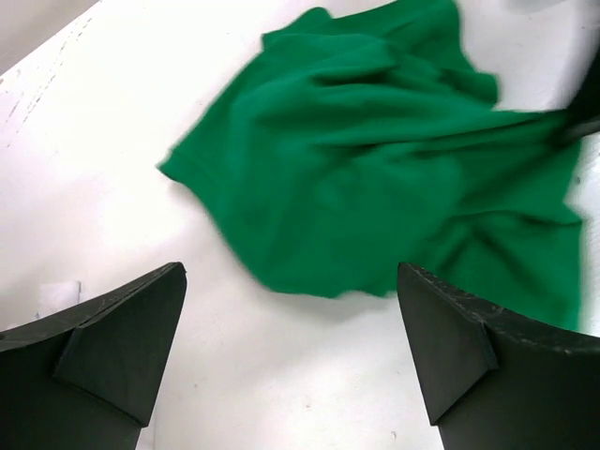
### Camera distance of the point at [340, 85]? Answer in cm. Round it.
Close to 26 centimetres.

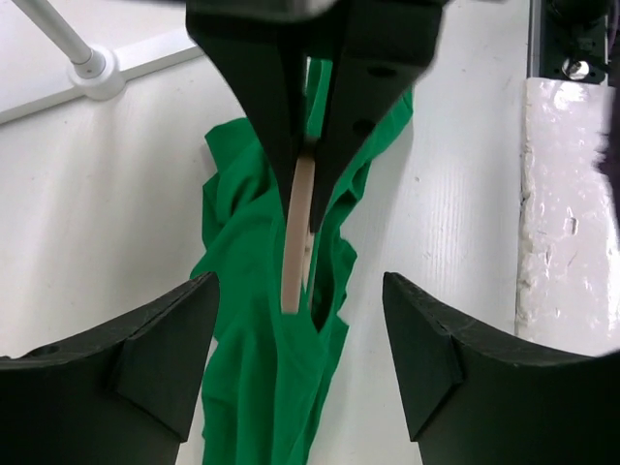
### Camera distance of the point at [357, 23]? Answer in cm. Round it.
Close to 8 centimetres.

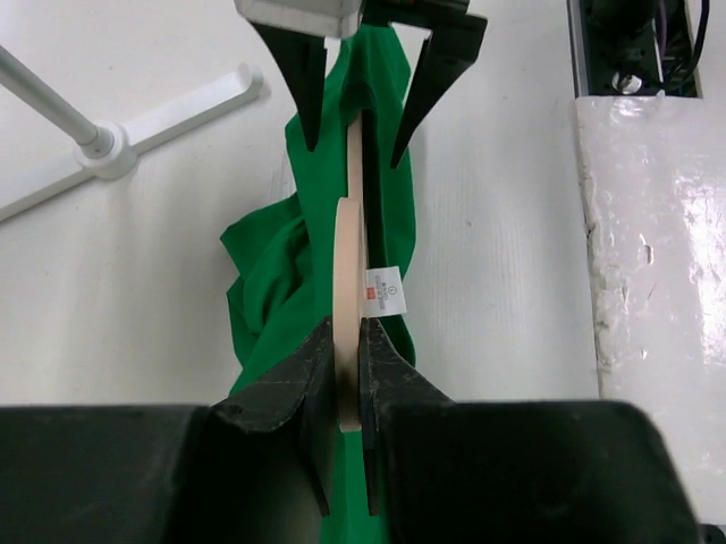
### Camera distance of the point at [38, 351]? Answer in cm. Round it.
Close to 44 centimetres.

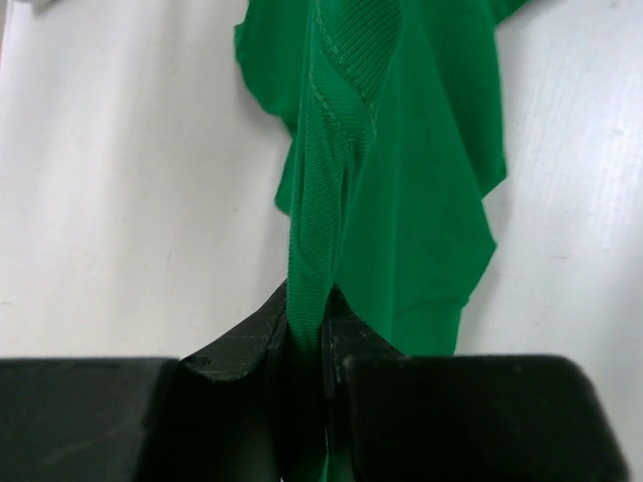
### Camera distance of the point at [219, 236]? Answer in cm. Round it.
Close to 35 centimetres.

